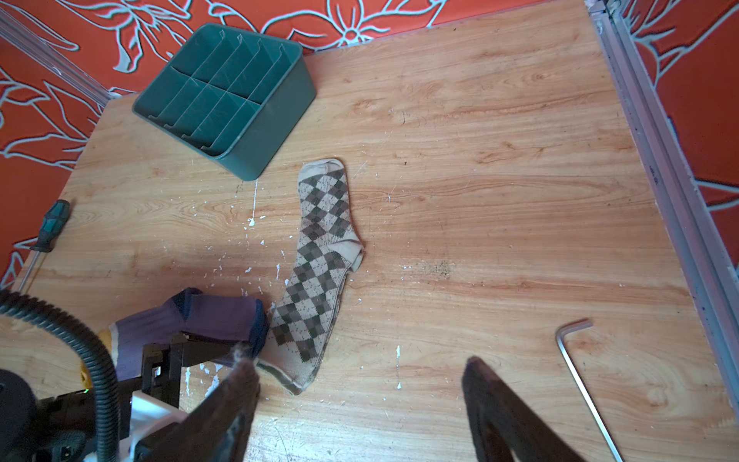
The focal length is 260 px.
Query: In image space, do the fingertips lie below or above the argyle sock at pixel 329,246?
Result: below
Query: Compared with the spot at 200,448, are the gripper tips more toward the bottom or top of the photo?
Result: top
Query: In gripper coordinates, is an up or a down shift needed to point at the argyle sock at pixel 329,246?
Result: down
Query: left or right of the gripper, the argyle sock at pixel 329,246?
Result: left
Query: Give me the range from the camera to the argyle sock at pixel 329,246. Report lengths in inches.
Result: 14.6 inches
